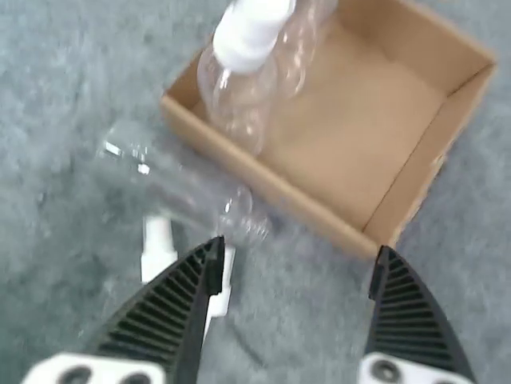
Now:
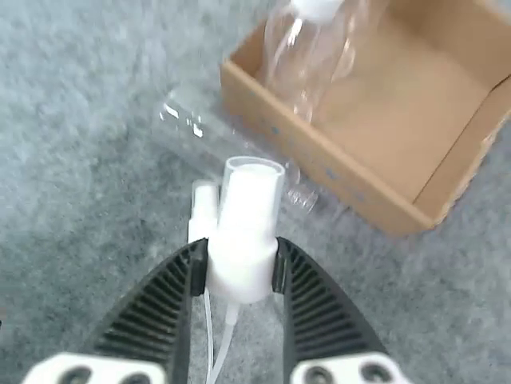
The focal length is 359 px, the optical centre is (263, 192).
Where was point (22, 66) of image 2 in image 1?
out of view
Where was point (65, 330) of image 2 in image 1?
[23, 369]
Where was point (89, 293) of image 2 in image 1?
[43, 332]
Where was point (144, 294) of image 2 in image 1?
on the gripper
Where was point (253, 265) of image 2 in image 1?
hidden
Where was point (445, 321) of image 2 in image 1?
hidden
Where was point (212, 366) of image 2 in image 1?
out of view
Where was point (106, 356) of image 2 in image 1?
on the gripper
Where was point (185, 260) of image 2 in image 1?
on the gripper
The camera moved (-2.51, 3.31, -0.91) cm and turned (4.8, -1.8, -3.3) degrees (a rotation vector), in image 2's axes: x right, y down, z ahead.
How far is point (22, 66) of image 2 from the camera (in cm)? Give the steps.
Same point in image 1: out of view, so can't triangulate
Depth ≈ 28.7 cm
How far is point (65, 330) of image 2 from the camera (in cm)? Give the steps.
Same point in image 1: (23, 369)
Lens distortion: small
Corrected for the turn = (23, 369) rotated by (-4.8, 1.8, 3.3) degrees = (18, 389)
Parallax in y = 389 - 330 = 59 px
Pixels from centre = 389 - 192 = 197 px
Depth = (focal length * move down - pixels from centre * move ahead) / parallax = (359 * 3.31 - 197 * (-0.91)) / 59 = (1188.29 - (-179.27)) / 59 = 1367.56 / 59 = 23.2 cm
